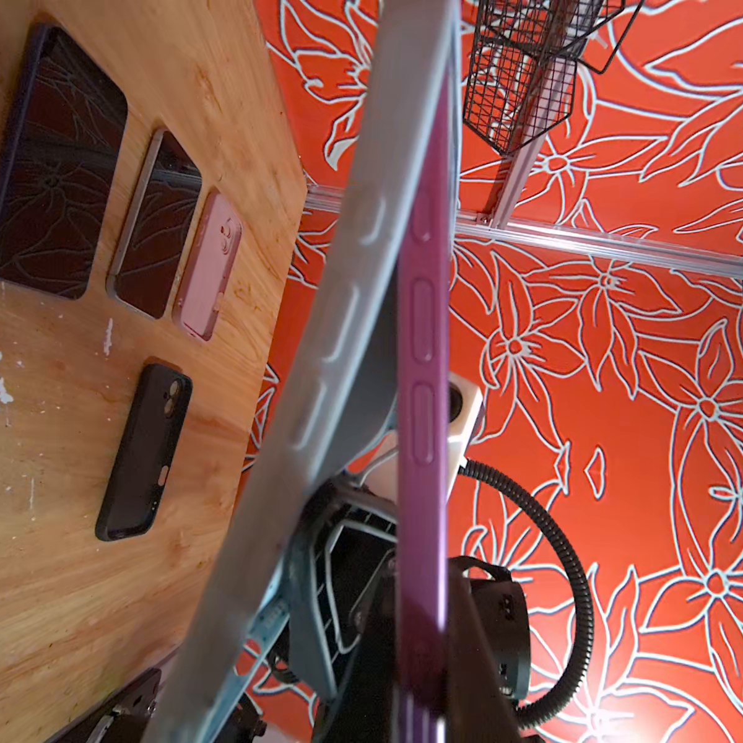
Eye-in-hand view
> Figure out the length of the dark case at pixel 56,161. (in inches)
Roughly 5.8 inches at its longest.
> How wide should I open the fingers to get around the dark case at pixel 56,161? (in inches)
Around 2.8 inches, I'd say.
